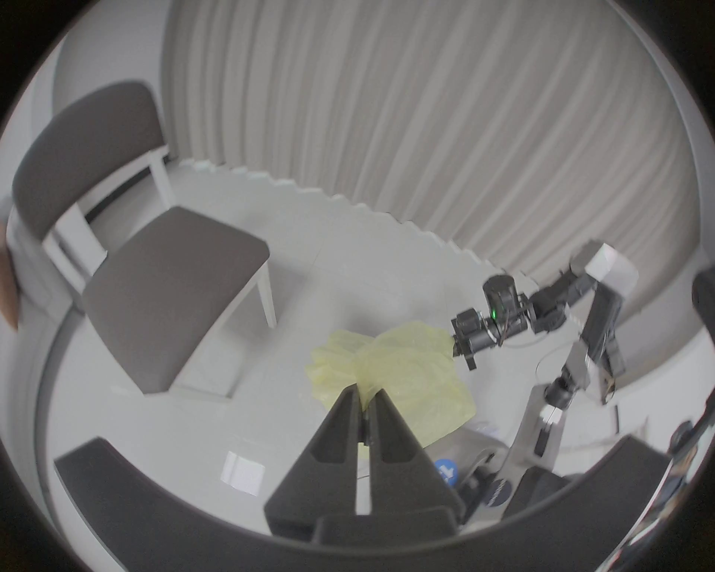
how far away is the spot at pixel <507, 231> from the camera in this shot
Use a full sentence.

From where the picture was taken, the spot at pixel <507, 231> is about 4.0 ft away.

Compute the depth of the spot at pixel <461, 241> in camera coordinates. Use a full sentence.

The range from the camera to the spot at pixel <461, 241> is 4.7 ft.

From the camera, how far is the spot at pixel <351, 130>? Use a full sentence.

In this image, the depth of the spot at pixel <351, 130> is roughly 3.2 ft.

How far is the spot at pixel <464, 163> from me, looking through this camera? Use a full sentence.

The photo places the spot at pixel <464, 163> at a depth of 3.2 ft.

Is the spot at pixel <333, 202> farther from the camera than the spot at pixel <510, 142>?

Yes

